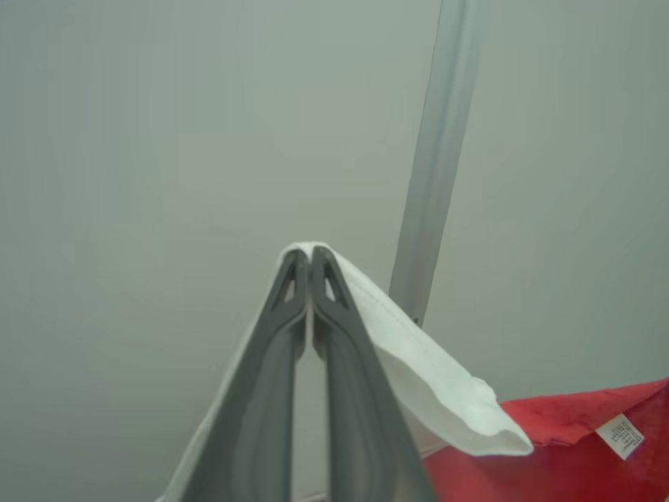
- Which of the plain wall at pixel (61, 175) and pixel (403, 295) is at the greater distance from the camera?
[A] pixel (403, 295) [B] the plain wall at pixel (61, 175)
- A
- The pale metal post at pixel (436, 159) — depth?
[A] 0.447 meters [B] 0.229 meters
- A
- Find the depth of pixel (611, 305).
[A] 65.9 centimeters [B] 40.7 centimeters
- A
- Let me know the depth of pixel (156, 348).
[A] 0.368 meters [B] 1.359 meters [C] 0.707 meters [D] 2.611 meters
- A
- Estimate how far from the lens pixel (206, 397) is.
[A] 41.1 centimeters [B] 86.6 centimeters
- A
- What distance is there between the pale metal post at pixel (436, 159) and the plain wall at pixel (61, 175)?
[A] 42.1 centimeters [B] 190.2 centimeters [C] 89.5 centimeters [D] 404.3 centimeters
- A
